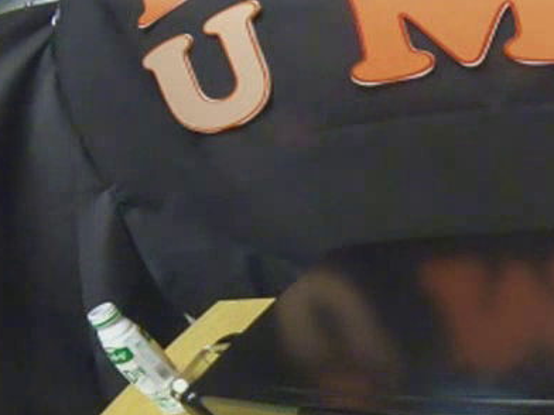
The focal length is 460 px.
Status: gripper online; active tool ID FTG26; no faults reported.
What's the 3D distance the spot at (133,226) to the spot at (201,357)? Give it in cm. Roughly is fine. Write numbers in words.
fifty-five centimetres
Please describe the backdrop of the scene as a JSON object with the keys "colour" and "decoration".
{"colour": "black", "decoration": "large orange letters"}
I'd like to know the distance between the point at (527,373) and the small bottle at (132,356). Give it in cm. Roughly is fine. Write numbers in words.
fifty-one centimetres
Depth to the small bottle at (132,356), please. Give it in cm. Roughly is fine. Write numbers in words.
fifty-five centimetres
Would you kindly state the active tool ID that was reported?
The active tool ID reported is FTG26.
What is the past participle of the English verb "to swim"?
The past participle of "to swim" is "swum".
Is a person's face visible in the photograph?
No, there is no person's face visible in the photograph.
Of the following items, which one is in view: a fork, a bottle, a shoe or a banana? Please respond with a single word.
Bottle
